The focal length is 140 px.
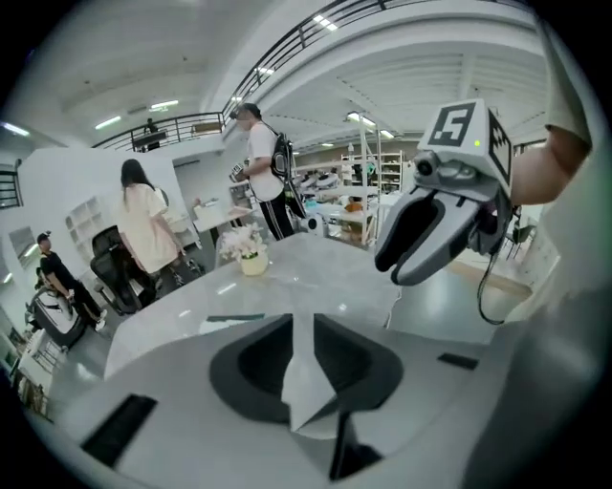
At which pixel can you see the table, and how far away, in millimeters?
(315, 267), 564 millimeters

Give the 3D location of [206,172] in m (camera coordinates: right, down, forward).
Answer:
(-3.562, -2.627, 4.312)

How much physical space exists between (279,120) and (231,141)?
158.5cm

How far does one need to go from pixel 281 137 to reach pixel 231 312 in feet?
4.501

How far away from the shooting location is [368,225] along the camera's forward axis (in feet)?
7.040

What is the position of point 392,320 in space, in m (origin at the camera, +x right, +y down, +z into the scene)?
(0.716, 0.619, 0.976)

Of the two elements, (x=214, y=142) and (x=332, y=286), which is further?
(x=214, y=142)

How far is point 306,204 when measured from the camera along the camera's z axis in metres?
3.114

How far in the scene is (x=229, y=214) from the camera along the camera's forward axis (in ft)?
5.335

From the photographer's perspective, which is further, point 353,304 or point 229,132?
point 229,132

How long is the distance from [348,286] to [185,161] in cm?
602.8

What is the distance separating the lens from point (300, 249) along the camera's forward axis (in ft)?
2.298

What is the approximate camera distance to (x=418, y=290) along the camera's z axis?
3.835 ft

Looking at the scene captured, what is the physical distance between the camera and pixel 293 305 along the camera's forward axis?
420 millimetres

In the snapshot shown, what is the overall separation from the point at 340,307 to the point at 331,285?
0.094m

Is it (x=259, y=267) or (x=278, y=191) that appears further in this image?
(x=278, y=191)

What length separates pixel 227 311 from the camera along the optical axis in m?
0.415

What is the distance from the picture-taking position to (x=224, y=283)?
545mm
